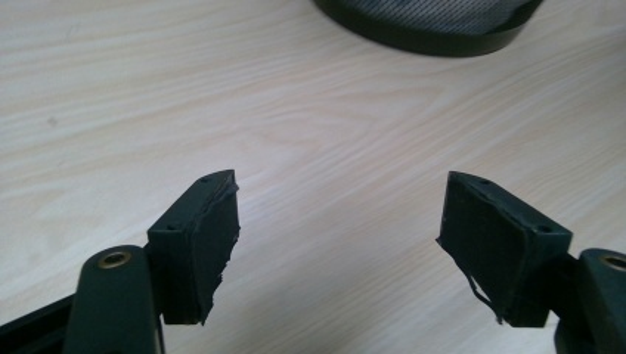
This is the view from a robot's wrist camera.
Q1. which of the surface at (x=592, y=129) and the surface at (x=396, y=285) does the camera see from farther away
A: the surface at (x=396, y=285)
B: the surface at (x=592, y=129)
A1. B

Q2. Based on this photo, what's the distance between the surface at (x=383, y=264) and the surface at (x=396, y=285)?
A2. 0.4 inches

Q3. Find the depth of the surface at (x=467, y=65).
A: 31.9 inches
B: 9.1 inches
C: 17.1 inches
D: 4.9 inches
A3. B

